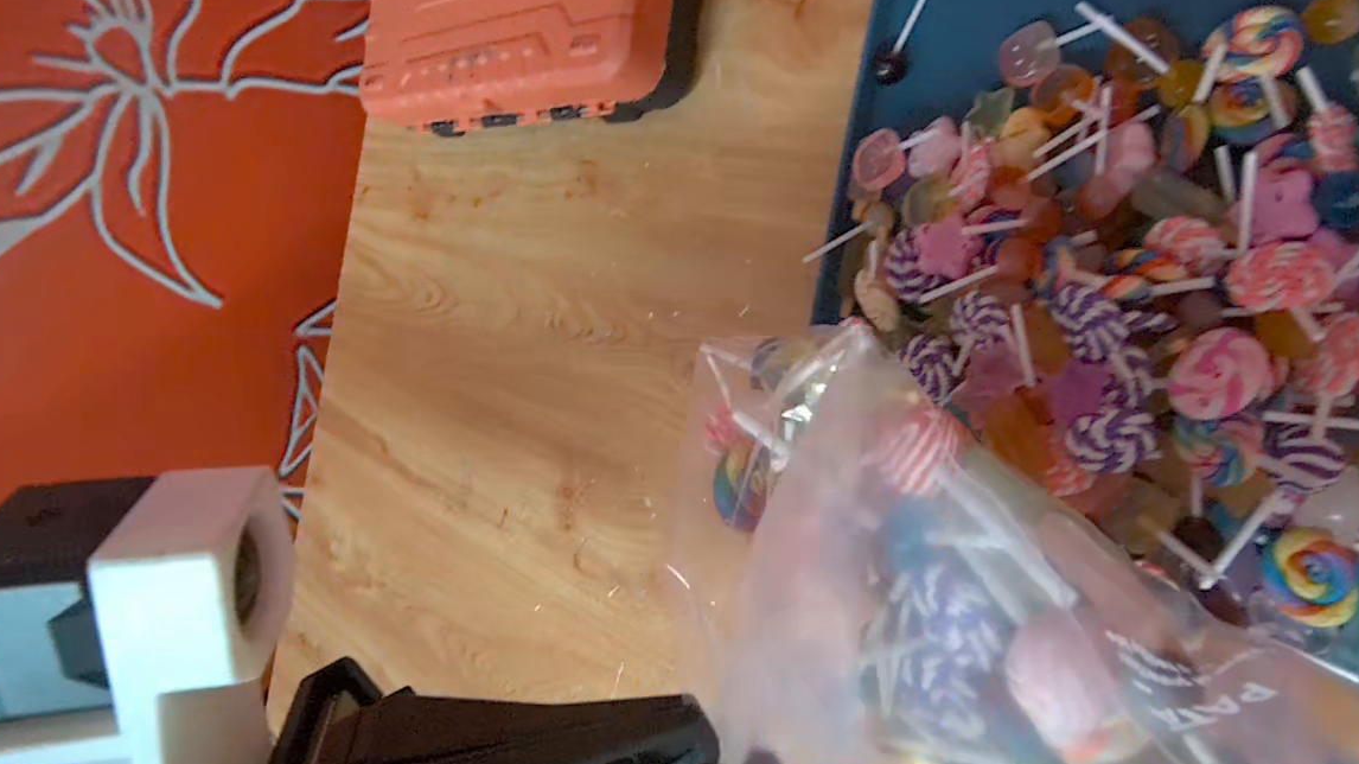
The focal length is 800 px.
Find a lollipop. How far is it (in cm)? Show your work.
Location: (1312, 574)
Edges: (1305, 626), (1324, 532)
Size in the image = √((1324 - 1305)² + (626 - 532)²) = 96 px
True size ≈ 2.6 cm
Distance from the camera = focal length × true size / size in the image = 800 × 2.6 / 96 = 21.7 cm
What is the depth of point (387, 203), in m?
0.628
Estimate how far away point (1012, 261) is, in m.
0.277
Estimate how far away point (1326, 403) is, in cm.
22.0
